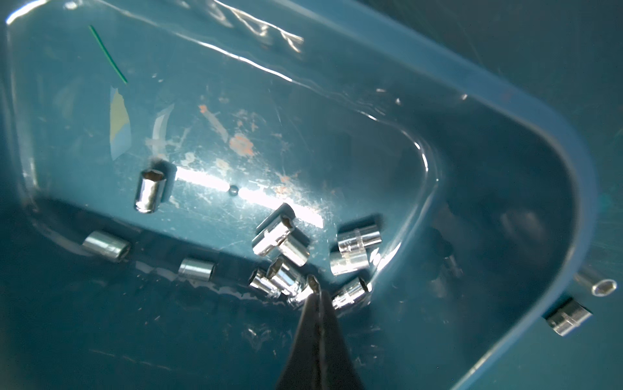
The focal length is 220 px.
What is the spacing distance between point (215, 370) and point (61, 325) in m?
0.075

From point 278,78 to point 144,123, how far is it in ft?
0.237

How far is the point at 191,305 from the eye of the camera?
131 millimetres

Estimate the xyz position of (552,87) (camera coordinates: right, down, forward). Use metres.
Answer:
(0.127, -0.050, 0.114)

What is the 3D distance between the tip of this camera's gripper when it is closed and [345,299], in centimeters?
6.0

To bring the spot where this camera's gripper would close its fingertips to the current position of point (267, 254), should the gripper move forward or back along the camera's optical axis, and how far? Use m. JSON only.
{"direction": "forward", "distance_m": 0.046}

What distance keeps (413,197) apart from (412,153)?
25 mm

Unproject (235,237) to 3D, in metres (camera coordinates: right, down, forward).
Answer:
(-0.047, 0.028, 0.138)

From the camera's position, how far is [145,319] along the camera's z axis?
11.9 cm

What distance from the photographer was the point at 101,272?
125mm

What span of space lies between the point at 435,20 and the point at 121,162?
173 mm

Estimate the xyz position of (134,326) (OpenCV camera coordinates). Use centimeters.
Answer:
(-9.3, 6.8, 11.5)

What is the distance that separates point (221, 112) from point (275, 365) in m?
0.135

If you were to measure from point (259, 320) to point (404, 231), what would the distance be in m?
0.106

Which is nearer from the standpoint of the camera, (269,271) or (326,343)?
(326,343)

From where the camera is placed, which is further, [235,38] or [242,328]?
[242,328]

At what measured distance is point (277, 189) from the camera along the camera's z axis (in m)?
0.127

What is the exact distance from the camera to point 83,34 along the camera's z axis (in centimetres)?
9.8

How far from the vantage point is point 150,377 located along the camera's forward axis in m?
0.104

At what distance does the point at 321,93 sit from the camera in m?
0.111

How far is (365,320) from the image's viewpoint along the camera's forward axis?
14.3 centimetres

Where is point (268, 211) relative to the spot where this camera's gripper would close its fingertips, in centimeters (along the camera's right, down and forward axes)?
(-3.0, -3.9, 3.7)

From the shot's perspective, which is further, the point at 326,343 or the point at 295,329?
the point at 295,329

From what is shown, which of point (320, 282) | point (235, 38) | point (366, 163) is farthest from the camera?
point (320, 282)

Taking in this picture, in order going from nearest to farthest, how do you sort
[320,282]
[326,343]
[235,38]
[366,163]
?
[326,343] → [235,38] → [366,163] → [320,282]

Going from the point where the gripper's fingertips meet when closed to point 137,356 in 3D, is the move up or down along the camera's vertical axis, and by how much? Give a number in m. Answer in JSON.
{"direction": "down", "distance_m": 0.026}

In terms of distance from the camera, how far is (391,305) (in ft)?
0.434
